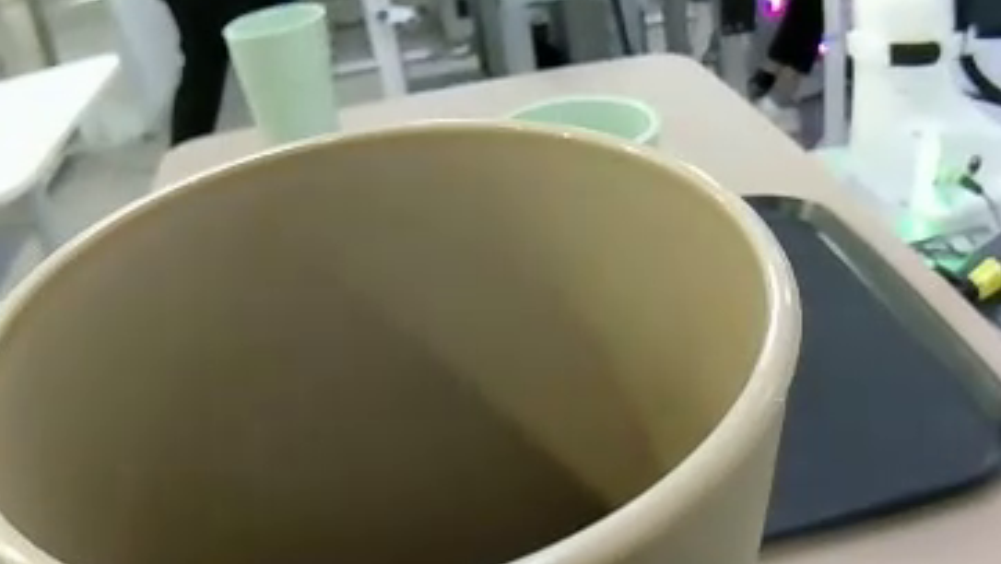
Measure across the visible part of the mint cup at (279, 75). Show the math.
Physical size ≈ 7.6 cm
Endpoints: (242, 83), (329, 65)
Apparent size = sqrt((329 - 242)^2 + (83 - 65)^2) = 89 px
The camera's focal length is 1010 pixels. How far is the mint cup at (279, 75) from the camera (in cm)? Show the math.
Distance from the camera = focal length * physical size / apparent size = 1010 * 7.6 / 89 = 86.2 cm
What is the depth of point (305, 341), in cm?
12.7
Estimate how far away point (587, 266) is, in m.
0.115
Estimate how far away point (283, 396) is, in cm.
12.8
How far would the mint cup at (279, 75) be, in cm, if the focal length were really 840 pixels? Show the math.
Distance from the camera = focal length * physical size / apparent size = 840 * 7.6 / 89 = 71.7 cm
